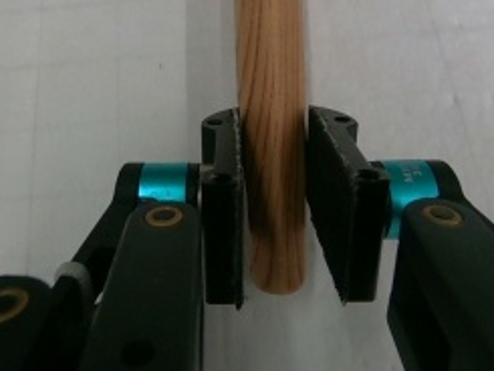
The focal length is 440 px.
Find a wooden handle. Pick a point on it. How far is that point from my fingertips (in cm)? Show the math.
Where the fingertips would meet: at (263, 154), depth ≈ 11.2 cm
Wooden handle: at (269, 43), depth ≈ 10.0 cm
Ahead = object depth - fingertip depth = 10.0 - 11.2 = -1.2 cm
Right of the fingertips ≈ 0.0 cm
Down from the fingertips ≈ -2.6 cm
Straight-line distance = √(ahead² + right² + down²) = √((-1.2)² + 0.0² + (-2.6)²) = 2.9 cm
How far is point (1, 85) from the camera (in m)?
0.13
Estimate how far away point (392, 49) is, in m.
0.13
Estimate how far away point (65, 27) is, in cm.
13.4
